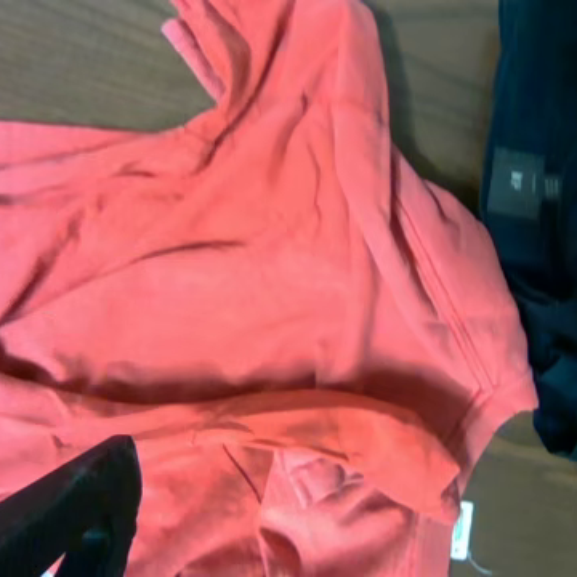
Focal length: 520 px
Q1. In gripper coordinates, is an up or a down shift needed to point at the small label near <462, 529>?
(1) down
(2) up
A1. (1) down

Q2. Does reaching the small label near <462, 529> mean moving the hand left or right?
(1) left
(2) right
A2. (2) right

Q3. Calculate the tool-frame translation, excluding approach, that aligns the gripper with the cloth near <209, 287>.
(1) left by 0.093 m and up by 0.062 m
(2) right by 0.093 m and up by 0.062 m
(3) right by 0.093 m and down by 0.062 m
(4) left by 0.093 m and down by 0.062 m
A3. (4) left by 0.093 m and down by 0.062 m

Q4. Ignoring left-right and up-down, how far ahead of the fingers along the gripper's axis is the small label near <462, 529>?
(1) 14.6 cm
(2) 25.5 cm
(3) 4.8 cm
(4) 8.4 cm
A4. (1) 14.6 cm

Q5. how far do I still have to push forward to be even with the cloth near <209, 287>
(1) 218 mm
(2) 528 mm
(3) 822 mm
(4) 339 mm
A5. (1) 218 mm

